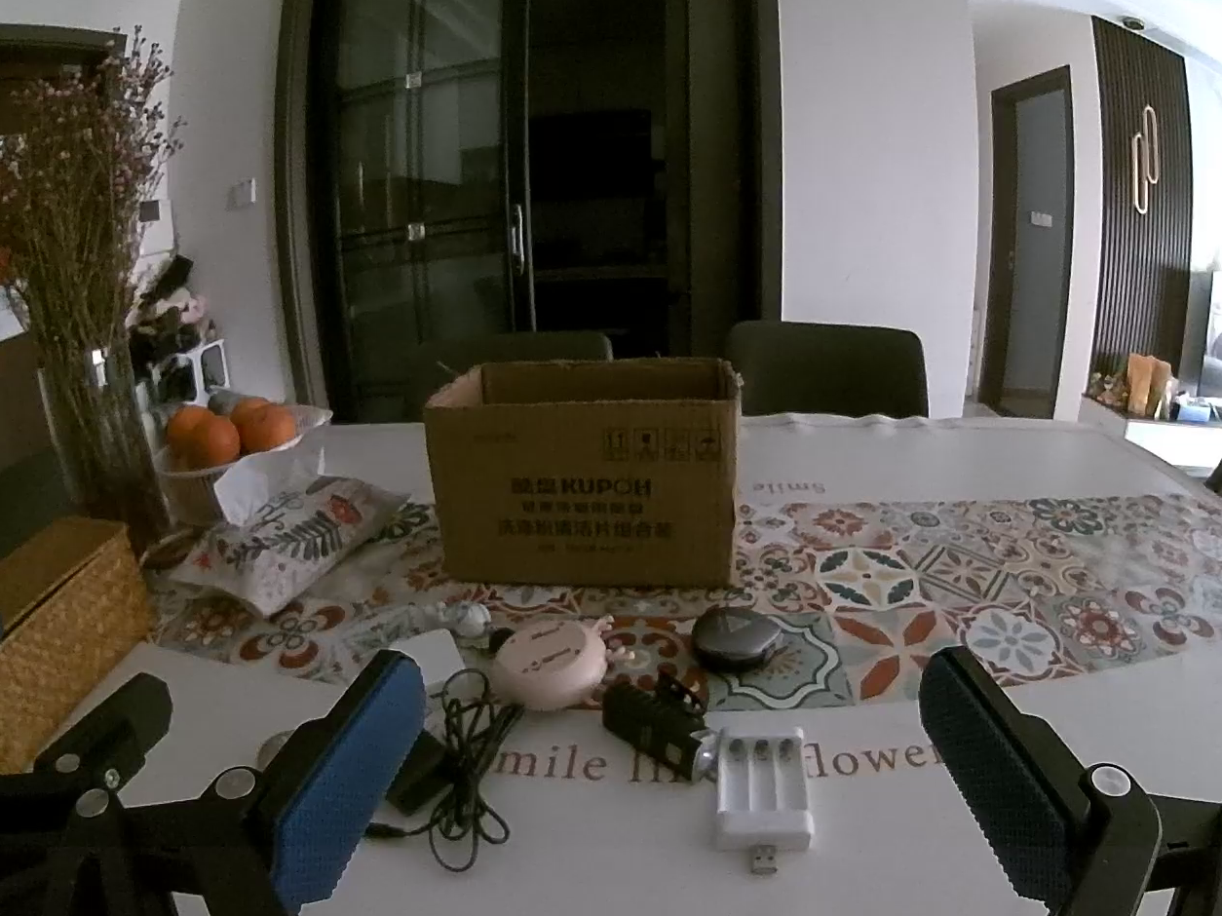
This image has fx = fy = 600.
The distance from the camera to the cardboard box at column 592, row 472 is 42.0 cm.
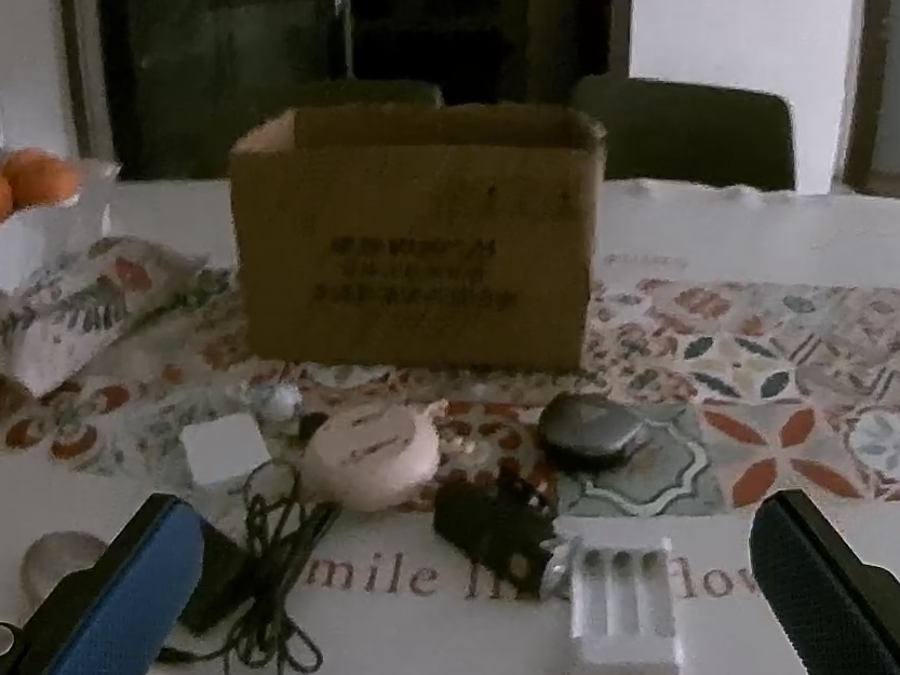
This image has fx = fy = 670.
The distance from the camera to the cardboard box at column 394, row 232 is 39.9 cm.
